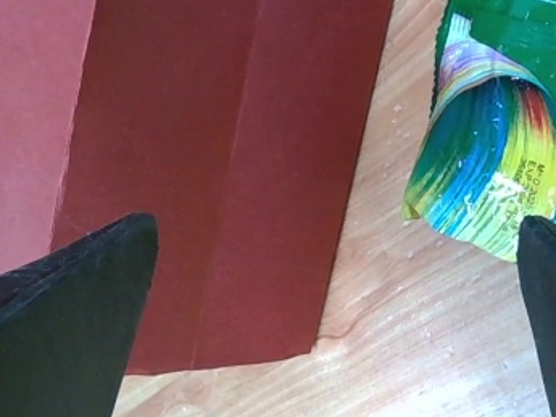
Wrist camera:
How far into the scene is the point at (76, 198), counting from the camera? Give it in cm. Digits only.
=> 19
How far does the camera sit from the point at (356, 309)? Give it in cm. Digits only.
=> 26
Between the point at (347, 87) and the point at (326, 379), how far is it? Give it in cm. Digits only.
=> 13
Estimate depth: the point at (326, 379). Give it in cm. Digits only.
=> 27
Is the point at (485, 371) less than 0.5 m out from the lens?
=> Yes.
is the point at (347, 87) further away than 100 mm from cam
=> Yes.
